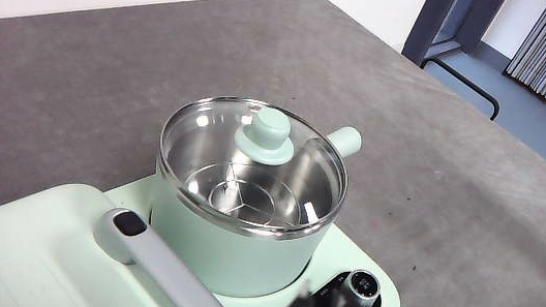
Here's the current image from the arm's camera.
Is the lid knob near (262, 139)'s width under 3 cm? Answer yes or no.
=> no
